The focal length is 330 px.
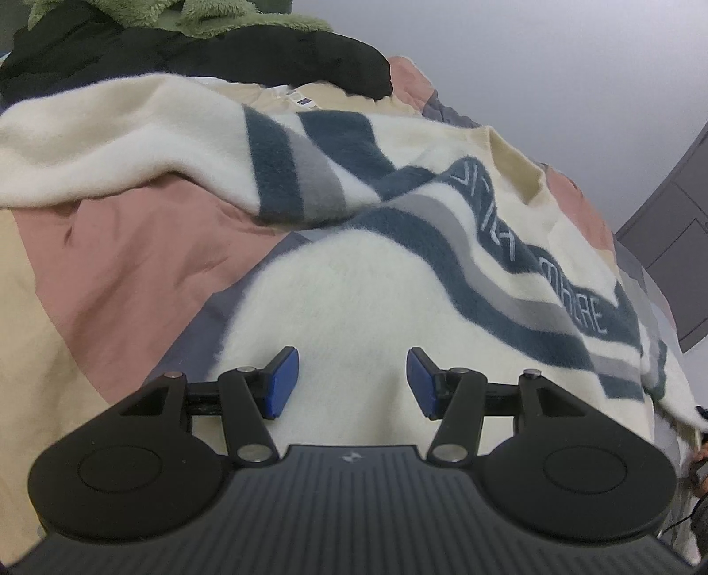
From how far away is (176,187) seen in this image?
0.21m

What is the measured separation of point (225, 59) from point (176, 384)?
473 millimetres

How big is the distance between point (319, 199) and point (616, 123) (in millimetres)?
1521

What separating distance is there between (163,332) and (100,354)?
0.135ft

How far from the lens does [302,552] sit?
0.04 meters

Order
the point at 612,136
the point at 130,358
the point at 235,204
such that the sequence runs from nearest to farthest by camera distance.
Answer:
the point at 130,358 < the point at 235,204 < the point at 612,136

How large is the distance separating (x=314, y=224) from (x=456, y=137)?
0.34 metres

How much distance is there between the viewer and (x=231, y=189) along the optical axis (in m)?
0.23

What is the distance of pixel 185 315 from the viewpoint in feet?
0.57

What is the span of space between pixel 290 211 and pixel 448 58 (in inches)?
58.69

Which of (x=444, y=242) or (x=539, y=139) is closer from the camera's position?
(x=444, y=242)

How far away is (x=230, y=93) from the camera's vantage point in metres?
0.37

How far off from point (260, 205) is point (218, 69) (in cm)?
30.3

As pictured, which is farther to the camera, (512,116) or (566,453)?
(512,116)

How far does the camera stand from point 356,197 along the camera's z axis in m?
0.27

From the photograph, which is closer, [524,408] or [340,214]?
[524,408]

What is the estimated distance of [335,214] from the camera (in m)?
0.27

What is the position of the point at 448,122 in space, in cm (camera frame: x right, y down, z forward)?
(19.2, -33.7, 61.9)

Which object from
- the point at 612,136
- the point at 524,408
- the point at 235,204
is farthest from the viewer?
the point at 612,136

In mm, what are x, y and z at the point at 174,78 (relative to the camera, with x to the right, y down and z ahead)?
(-177, -200, 241)

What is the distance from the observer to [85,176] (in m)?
0.18

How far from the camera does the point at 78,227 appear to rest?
16.8 centimetres

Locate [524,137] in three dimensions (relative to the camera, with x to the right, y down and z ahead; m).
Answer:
(0.780, -0.678, 1.297)
